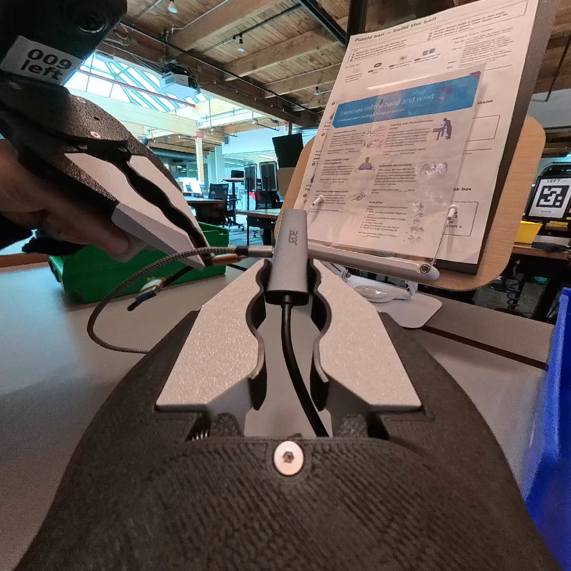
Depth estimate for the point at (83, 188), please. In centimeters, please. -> 14.8 centimetres
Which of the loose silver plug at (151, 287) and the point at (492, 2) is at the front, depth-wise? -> The loose silver plug at (151, 287)
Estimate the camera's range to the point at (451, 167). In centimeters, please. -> 33.0 centimetres
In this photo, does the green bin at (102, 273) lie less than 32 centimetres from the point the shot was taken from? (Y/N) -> N
